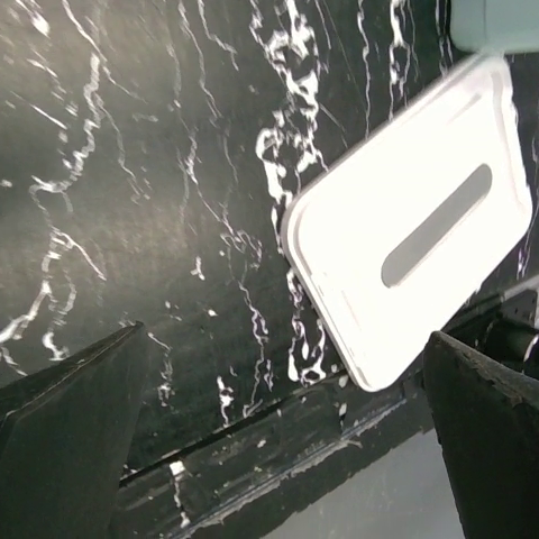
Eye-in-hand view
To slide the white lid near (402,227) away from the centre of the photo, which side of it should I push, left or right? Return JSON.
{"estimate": "left"}
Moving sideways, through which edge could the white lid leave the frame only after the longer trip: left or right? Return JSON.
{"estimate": "left"}
